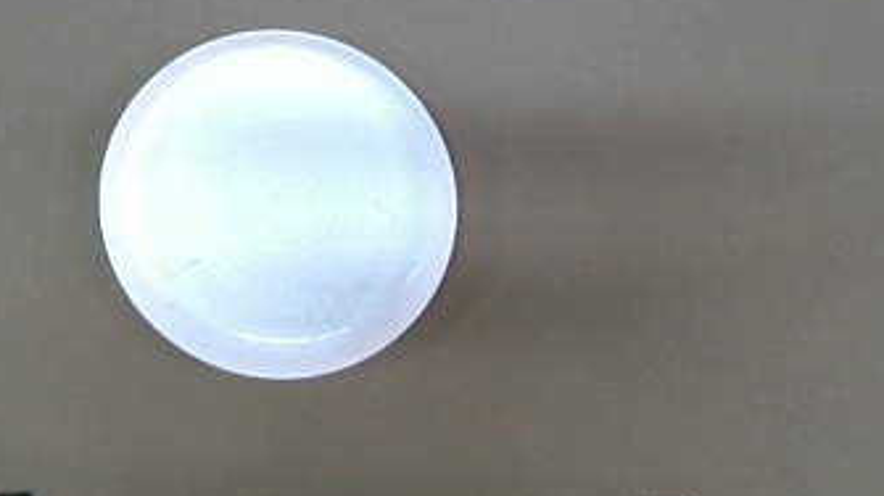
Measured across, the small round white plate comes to 185 mm.
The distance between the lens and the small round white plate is 545 mm.
